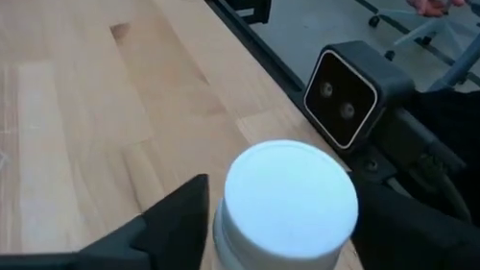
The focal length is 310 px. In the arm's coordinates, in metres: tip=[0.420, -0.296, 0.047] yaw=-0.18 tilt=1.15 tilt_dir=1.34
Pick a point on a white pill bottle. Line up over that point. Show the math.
White pill bottle: at (288, 204)
Where the gripper would land: (272, 182)
Gap right in the picture ≈ -0.001 m
Gap up in the picture ≈ -0.022 m
Picture right, in the arm's axes = (cos(yaw), sin(yaw)) = (cos(-0.18), sin(-0.18)) = (0.984, -0.179)
Picture up, in the arm's axes = (-sin(yaw), cos(yaw)) = (0.179, 0.984)
Move = gap right × picture right + gap up × picture up = -0.001 × (0.984, -0.179) + (-0.022) × (0.179, 0.984) = (-0.005, -0.021) m
Goal = tip + move = (0.420, -0.296) + (-0.005, -0.021) = (0.415, -0.317) m
Distance to move = √((-0.005)² + (-0.021)²) = 0.022 m
Lined up already (within 0.02 m)? 0.022 ≥ 0.02, so no
